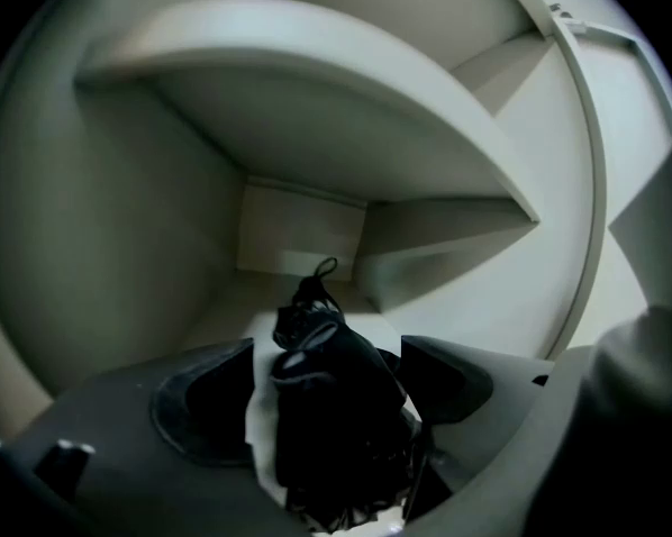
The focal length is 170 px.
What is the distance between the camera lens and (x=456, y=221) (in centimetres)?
17.8

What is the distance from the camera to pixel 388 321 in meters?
0.289

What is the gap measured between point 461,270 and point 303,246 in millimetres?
329

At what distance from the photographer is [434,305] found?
0.203m

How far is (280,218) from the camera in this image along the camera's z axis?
37.1cm

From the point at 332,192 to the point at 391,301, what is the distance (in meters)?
0.269

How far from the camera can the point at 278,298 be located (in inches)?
12.33

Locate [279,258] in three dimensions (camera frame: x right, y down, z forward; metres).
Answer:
(-0.139, -0.023, 0.401)

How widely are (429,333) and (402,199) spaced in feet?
0.713

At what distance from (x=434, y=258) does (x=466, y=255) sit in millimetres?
48

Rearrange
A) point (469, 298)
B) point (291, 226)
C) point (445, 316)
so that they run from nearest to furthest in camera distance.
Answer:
point (469, 298) < point (445, 316) < point (291, 226)

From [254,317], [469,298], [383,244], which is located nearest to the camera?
[469,298]

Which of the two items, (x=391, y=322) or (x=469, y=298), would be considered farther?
(x=391, y=322)

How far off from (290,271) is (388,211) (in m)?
0.269

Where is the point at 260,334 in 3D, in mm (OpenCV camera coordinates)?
(-102, 90, 210)

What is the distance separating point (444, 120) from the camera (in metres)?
0.049

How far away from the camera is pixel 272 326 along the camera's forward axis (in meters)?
0.233

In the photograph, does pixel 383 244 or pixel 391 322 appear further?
pixel 383 244

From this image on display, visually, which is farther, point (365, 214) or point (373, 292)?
point (365, 214)

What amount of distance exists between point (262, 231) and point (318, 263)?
6.24 inches

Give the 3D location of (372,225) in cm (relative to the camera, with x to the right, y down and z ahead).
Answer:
(8.4, -9.9, 37.7)

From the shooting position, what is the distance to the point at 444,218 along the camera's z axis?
196 millimetres

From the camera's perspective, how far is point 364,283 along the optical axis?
1.260 ft
